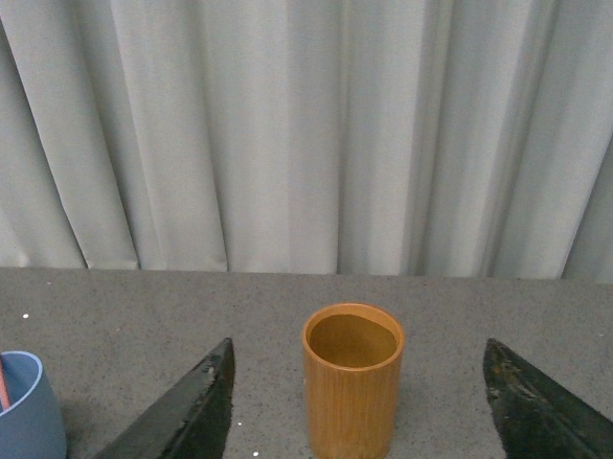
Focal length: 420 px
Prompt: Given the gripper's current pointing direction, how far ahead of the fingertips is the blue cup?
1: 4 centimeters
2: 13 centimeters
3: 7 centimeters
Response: 2

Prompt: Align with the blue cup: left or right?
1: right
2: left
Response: 2

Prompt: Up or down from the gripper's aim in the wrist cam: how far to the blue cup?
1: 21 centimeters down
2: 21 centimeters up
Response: 1

